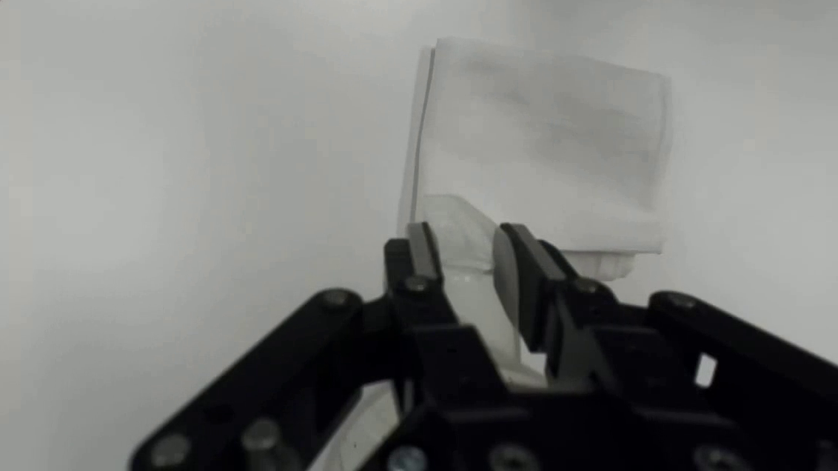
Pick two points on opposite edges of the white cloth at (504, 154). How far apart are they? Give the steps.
Physical span ≈ 17.5 cm
Edge pixels: (419, 142), (661, 178)
Apparent span = sqrt((661 - 419)^2 + (178 - 142)^2) = 245 px
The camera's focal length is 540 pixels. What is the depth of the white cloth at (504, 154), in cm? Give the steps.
Depth = focal length * physical span / apparent span = 540 * 17.5 / 245 = 38.6 cm
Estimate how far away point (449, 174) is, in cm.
38.5
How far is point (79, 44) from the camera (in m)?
0.374
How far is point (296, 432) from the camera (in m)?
0.102
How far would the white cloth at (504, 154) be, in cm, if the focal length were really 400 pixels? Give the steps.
Depth = focal length * physical span / apparent span = 400 * 17.5 / 245 = 28.6 cm
